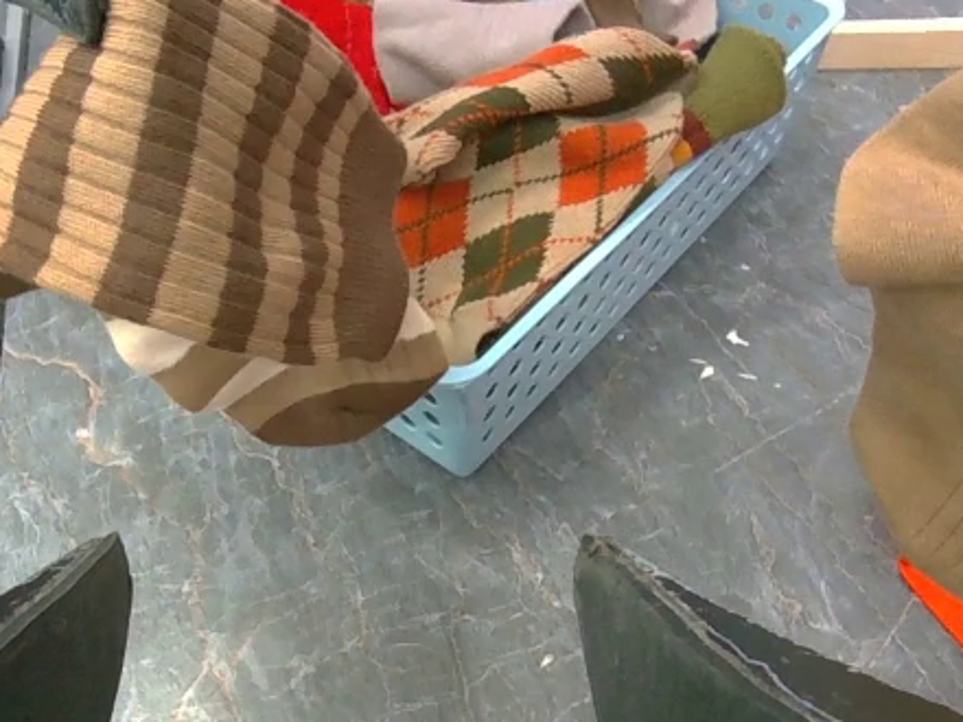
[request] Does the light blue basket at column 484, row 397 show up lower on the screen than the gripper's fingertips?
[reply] No.
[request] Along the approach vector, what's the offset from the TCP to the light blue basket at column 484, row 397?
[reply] 0.159 m.
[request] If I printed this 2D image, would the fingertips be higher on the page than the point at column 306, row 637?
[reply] Yes.
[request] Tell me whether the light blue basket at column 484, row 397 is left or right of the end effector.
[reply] Right.
